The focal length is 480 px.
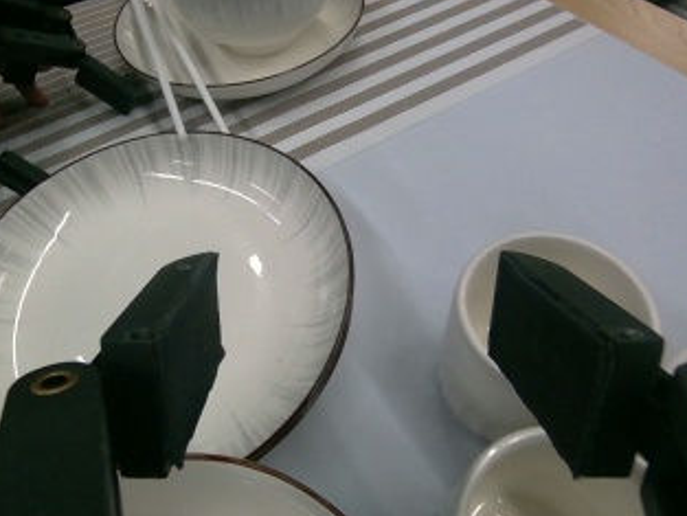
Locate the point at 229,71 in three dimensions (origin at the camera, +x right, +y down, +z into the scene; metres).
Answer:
(-0.081, -0.132, 0.333)

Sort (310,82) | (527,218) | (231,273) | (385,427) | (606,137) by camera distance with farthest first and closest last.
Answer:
(310,82) → (606,137) → (527,218) → (231,273) → (385,427)

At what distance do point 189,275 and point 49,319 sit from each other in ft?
0.590

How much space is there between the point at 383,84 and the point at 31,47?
223 millimetres

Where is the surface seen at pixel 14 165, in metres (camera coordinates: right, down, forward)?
(-0.180, -0.051, 0.250)

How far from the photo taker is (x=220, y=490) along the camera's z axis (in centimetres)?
12.0

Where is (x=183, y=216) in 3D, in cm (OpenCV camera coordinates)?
(-8.6, -2.2, 25.3)

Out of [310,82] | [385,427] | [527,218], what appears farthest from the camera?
[310,82]

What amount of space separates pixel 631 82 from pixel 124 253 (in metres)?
0.333

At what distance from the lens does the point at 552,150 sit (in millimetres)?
289

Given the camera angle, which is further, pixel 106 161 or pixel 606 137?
pixel 606 137

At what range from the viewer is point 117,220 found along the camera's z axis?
250mm

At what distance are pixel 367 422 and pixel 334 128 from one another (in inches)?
7.29

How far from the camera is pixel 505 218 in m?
0.263

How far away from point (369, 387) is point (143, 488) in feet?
0.431

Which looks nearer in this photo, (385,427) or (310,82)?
(385,427)

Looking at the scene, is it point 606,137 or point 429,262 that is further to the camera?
point 606,137

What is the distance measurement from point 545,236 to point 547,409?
10.1 centimetres

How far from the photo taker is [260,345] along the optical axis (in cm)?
21.1

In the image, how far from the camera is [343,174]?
0.285 metres

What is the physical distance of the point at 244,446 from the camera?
168 millimetres

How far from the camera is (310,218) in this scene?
0.754 ft

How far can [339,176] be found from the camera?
284 mm
